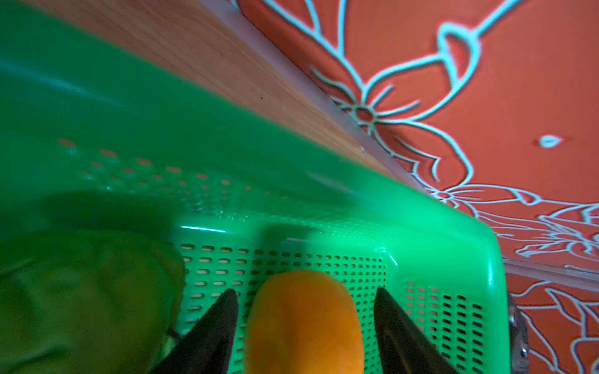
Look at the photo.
Is more or less of the green basket at (115,135) found on the photo's left half than on its right half?
more
From which side should air be blown at the green basket at (115,135) to move it away from the photo's middle, right or left?
right
